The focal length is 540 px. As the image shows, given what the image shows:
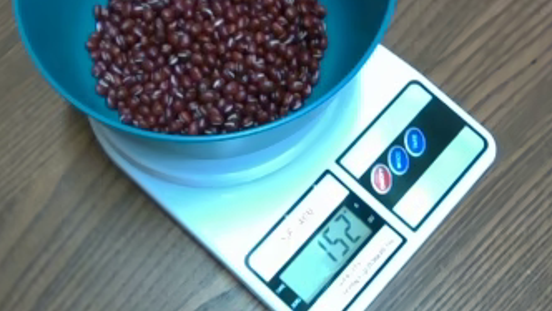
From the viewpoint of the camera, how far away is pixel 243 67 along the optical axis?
0.277 meters

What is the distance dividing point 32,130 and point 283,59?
0.159m

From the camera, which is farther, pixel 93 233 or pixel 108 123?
pixel 93 233

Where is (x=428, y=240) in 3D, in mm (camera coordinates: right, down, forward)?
(82, 47, 301)

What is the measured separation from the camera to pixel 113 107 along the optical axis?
27.1 centimetres

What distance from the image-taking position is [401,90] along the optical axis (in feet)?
1.021

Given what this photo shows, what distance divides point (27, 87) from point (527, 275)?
0.310 m

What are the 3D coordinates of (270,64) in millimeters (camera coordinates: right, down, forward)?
(-4, -46, 280)

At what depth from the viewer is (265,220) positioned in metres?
0.279

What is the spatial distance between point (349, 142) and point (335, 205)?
36 mm

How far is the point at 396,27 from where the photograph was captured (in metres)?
0.353

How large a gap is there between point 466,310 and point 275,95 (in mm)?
150

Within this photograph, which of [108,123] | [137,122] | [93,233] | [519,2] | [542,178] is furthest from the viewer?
[519,2]

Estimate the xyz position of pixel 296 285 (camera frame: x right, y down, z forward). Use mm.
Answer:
(10, 66, 271)

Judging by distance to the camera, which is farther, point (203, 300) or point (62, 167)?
point (62, 167)

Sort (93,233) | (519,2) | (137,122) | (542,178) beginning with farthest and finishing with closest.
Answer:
(519,2) → (542,178) → (93,233) → (137,122)

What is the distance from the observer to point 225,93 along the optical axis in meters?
0.272

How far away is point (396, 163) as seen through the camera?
29.7 cm

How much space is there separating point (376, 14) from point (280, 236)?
0.115 metres

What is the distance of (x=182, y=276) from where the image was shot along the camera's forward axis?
0.287 metres

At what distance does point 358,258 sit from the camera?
0.278m

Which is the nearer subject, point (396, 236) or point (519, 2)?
point (396, 236)

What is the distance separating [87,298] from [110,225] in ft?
0.140
